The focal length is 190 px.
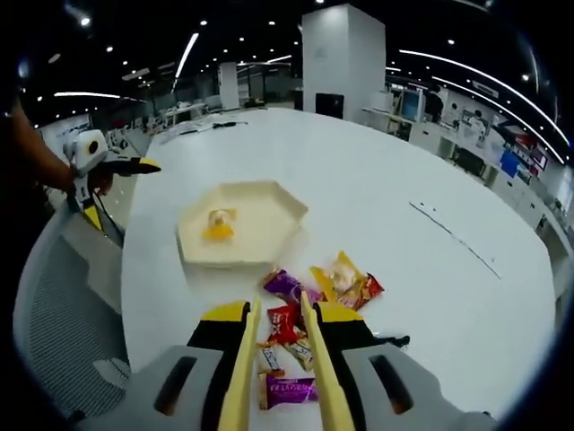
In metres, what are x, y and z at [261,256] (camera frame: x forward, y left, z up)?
(0.261, 0.030, -0.051)

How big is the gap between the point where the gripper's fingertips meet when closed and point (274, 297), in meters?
0.100

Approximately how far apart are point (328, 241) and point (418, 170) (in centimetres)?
49.8

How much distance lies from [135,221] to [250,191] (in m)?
0.283

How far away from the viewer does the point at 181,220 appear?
29.6 centimetres

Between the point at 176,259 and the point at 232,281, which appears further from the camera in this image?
the point at 176,259

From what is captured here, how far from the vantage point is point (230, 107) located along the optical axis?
512.3 centimetres

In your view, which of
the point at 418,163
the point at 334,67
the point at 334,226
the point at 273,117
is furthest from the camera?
the point at 334,67

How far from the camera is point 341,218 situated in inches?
12.89

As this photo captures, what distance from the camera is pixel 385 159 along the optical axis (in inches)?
22.20

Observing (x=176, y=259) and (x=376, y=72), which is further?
(x=376, y=72)

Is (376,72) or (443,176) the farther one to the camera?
(376,72)

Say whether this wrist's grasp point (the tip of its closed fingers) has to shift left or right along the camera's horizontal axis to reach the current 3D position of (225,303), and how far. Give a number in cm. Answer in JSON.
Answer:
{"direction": "left", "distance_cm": 8.3}

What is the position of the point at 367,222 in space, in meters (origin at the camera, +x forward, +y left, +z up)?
(0.319, -0.151, -0.004)

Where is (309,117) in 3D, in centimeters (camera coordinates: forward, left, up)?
(115.4, -18.2, 70.3)

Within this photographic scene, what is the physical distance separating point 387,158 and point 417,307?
54.7 cm

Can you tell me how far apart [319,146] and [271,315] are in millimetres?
588

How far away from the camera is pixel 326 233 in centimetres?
30.1

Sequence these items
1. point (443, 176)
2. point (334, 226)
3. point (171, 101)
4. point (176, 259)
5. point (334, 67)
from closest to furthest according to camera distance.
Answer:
point (176, 259) → point (334, 226) → point (443, 176) → point (334, 67) → point (171, 101)

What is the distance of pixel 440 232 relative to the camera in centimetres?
28.6

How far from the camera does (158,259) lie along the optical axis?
260mm

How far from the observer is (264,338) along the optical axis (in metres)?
0.176

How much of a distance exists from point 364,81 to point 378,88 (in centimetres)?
38.4

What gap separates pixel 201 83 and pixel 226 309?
6721 millimetres

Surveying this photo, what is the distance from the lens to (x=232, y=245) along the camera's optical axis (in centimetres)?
28.0

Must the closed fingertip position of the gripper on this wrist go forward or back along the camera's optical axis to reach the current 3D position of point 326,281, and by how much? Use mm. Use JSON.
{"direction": "forward", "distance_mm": 76}

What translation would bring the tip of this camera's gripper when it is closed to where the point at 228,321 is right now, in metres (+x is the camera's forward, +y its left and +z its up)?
(-0.049, 0.037, 0.007)
